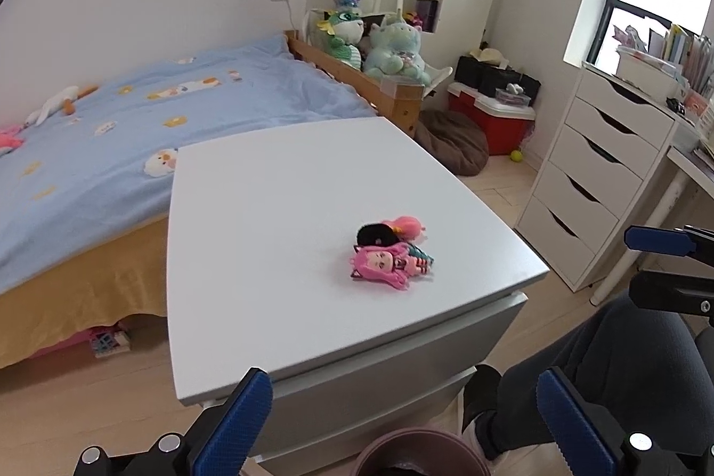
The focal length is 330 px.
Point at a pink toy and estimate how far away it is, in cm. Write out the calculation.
Position in the image: (388, 264)
Opposite edges: (355, 254), (426, 273)
Size in the image = √((426 - 355)² + (273 - 254)²) = 73 px
Real size ≈ 5.9 cm
Distance = focal length · real size / size in the image = 330 · 5.9 / 73 = 26.7 cm
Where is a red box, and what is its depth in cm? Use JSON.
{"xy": [506, 124], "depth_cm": 149.6}
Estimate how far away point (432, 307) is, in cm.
25.8
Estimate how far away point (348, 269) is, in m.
0.27
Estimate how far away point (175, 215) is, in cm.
27.7
